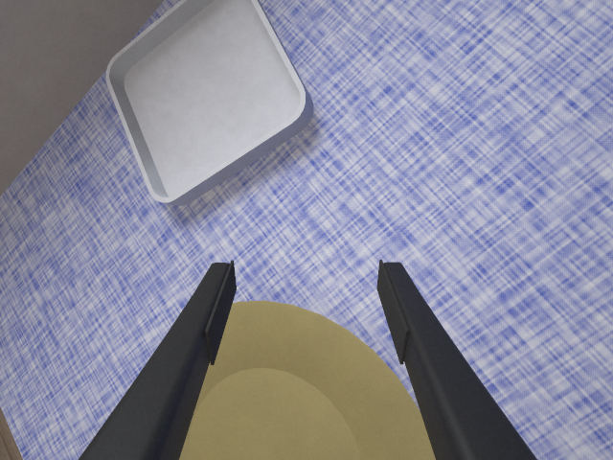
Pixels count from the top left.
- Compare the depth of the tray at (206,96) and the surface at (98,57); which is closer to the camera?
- the tray at (206,96)
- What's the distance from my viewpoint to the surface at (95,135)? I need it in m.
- 0.370 m
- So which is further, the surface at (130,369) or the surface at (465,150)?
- the surface at (130,369)
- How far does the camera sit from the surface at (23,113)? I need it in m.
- 0.462 m
